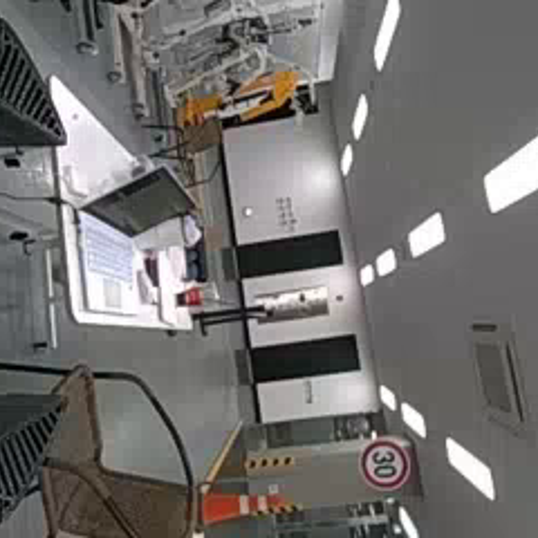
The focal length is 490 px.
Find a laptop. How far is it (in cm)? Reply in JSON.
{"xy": [106, 249], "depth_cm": 127.4}
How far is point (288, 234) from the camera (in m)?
8.781
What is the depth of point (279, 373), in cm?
923.3
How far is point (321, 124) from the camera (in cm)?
856.0
